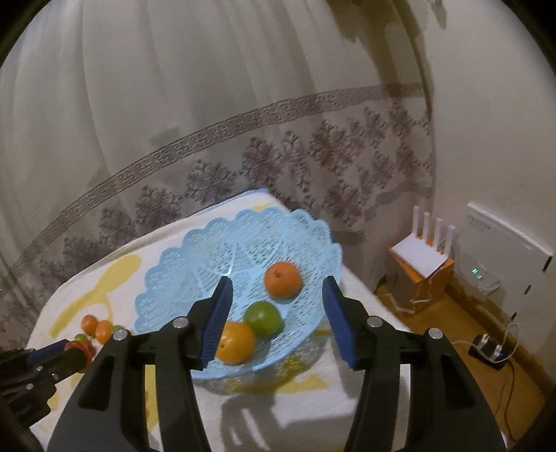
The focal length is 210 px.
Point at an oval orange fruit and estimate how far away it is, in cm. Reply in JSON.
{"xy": [282, 278], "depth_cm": 19.9}
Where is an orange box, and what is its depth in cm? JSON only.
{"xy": [414, 292], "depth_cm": 68.4}
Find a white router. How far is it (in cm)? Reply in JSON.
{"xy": [423, 258], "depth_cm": 70.2}
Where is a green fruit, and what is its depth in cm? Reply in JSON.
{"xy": [261, 316], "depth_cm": 16.8}
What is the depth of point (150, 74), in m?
0.35
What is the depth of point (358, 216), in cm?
57.8
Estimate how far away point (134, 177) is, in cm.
44.3
